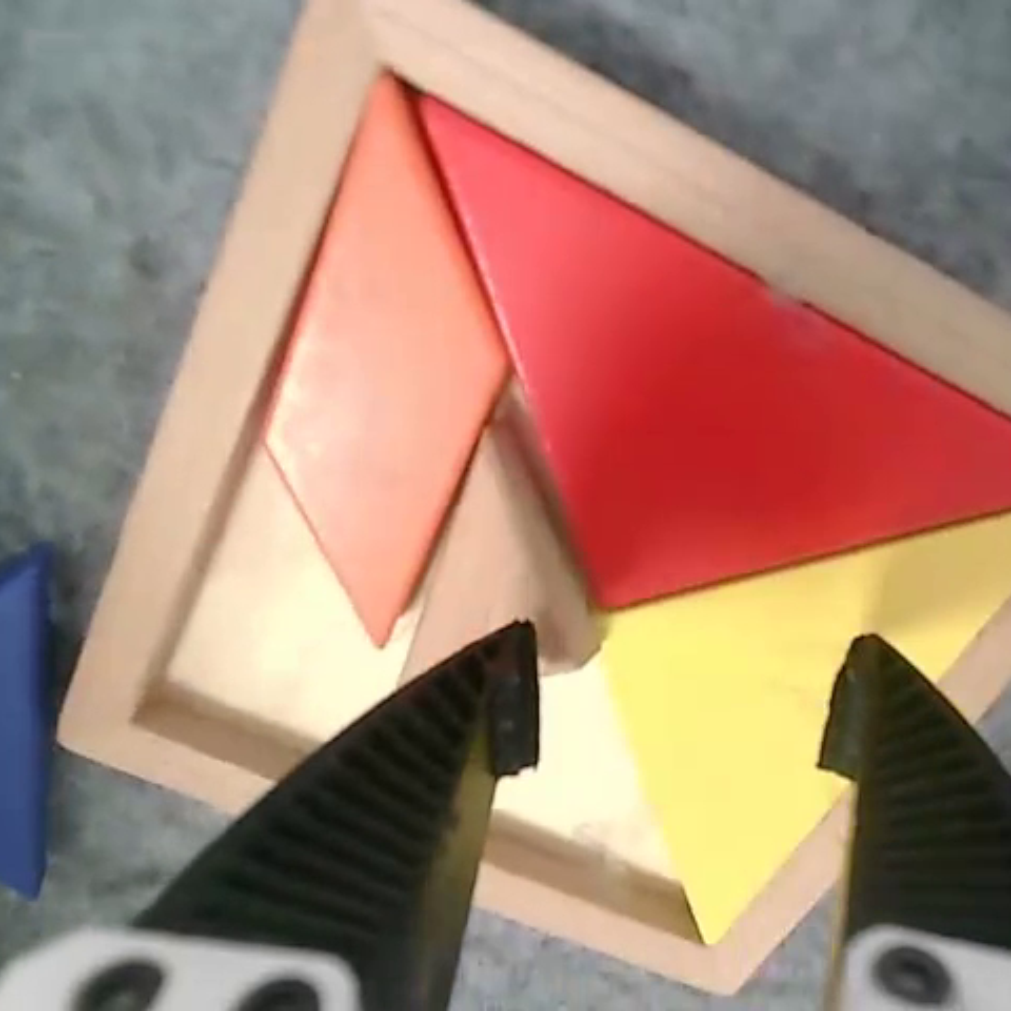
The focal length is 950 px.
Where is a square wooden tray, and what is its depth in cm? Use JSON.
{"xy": [241, 382], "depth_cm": 12.7}
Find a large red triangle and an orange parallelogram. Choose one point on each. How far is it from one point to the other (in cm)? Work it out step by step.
Large red triangle: at (725, 420), depth ≈ 12.6 cm
Orange parallelogram: at (384, 359), depth ≈ 12.6 cm
Difference across the image ≈ 4.6 cm
Depth difference = 12.6 − 12.6 = 0.0 cm
Distance = √(difference across the image² + depth difference²) = √(4.6² + 0.0²) = 4.6 cm
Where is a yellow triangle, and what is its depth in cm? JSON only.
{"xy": [807, 672], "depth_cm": 14.4}
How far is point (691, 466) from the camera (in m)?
0.128
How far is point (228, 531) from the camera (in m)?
0.141
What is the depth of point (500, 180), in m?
0.114
